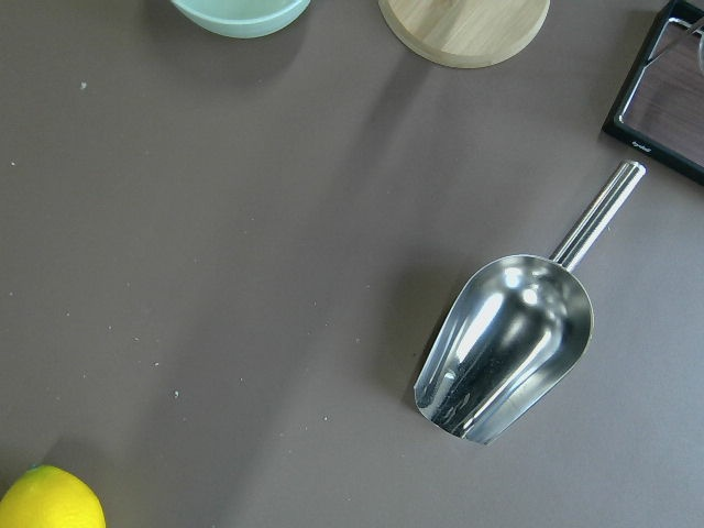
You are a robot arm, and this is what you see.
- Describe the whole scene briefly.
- A shiny scoop lies on a grey-brown tabletop, right of centre, with its handle pointing to the upper right. Around the edges, partly cut off, are a pale green bowl and a round tan item at the top, a black-framed object at the upper right, and a yellow lemon-like fruit at the lower left. The middle and left of the table are mostly clear.
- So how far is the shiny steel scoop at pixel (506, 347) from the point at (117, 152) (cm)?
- 33.9 cm
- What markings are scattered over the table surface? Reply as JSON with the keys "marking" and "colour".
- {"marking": "small specks", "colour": "white"}
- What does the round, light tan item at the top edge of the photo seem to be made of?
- Pale wood
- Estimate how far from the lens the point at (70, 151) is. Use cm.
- 40.2 cm
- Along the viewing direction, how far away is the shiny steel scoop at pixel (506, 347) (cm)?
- 38.4 cm
